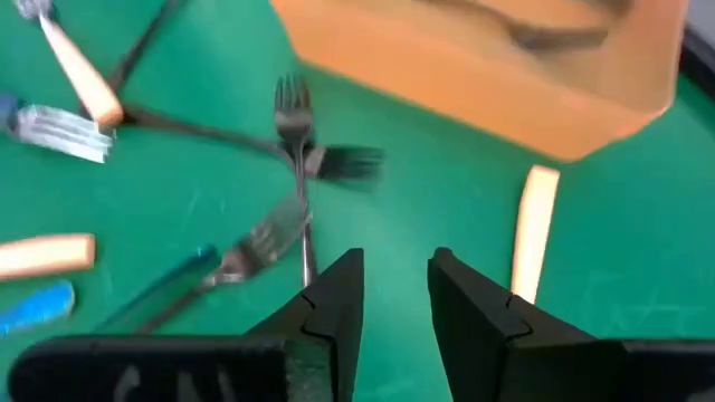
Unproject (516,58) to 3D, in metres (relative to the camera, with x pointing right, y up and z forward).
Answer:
(0.133, 0.121, 0.304)

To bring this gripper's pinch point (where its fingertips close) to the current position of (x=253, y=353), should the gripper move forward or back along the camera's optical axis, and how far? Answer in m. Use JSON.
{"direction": "back", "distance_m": 0.074}

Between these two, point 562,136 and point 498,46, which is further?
point 498,46

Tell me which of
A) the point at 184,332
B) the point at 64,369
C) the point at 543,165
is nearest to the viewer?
the point at 64,369

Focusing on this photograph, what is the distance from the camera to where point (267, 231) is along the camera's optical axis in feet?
0.795

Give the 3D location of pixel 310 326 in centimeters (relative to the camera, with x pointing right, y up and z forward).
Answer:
(-0.8, -2.1, 6.2)

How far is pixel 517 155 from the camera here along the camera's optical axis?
27.1 centimetres

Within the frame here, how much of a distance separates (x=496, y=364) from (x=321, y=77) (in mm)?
267

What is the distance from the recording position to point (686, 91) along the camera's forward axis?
297mm

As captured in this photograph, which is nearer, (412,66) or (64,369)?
(64,369)

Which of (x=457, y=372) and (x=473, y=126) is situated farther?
(x=473, y=126)

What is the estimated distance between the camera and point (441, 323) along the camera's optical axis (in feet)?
0.305

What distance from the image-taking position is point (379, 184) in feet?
0.851

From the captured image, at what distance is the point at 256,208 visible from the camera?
25.0 cm

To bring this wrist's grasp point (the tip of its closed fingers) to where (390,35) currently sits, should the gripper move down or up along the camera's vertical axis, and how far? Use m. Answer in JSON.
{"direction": "up", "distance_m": 0.124}

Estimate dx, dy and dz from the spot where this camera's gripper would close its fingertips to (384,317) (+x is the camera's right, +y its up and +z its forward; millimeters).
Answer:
(6, -53, 118)

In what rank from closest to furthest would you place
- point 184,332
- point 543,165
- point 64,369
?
point 64,369 → point 184,332 → point 543,165

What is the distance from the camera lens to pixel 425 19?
31.8 centimetres

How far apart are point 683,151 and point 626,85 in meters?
0.087

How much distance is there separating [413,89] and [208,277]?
19.3cm

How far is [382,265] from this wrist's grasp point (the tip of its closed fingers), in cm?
13.2

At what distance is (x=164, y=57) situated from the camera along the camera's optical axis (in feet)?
0.963

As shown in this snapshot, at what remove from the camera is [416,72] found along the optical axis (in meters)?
0.249

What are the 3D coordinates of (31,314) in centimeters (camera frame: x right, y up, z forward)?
(-19.9, -6.8, 21.8)

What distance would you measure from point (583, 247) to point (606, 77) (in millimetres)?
136

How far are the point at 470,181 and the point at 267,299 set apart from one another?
0.162 m

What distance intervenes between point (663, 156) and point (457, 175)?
0.162m
